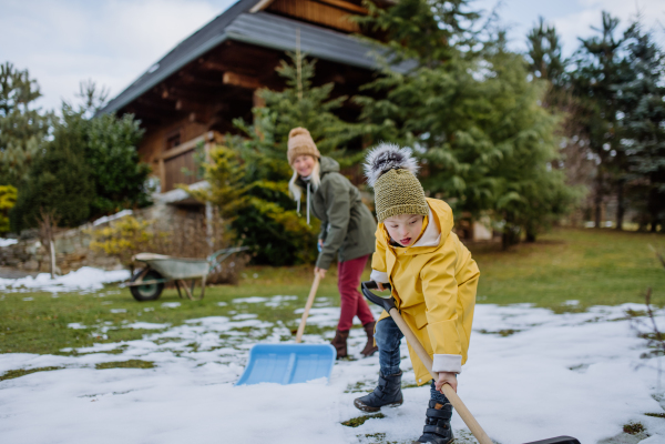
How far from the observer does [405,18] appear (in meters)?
9.77

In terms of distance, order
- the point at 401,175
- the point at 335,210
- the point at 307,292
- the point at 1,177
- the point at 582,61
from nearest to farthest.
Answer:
the point at 401,175, the point at 335,210, the point at 307,292, the point at 1,177, the point at 582,61

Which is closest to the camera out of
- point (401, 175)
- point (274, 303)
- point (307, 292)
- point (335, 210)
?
point (401, 175)

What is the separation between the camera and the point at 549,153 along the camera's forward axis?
9.34m

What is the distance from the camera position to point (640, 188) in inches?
525

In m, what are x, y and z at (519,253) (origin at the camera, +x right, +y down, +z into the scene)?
(4.25, 0.72, 9.96)

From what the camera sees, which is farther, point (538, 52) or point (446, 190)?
point (538, 52)

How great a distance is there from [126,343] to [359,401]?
201cm

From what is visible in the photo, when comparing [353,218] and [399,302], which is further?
[353,218]

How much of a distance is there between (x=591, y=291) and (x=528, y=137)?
4584 mm

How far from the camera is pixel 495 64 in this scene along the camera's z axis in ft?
31.1

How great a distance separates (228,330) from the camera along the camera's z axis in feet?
12.0

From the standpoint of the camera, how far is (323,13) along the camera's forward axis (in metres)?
11.7

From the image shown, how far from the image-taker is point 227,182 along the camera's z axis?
8.10 meters

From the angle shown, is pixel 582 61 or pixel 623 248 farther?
pixel 582 61

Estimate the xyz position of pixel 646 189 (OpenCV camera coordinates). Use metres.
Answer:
(9.36, -0.97, 13.02)

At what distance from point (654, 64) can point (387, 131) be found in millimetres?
6994

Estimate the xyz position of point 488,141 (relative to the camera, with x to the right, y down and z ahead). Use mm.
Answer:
(3154, -1627, 8859)

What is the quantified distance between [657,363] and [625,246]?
9.37 meters

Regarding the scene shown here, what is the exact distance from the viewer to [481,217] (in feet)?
30.8

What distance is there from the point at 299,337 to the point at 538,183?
8540mm

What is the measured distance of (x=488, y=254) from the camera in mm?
10125

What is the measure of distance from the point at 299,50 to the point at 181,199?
421 cm
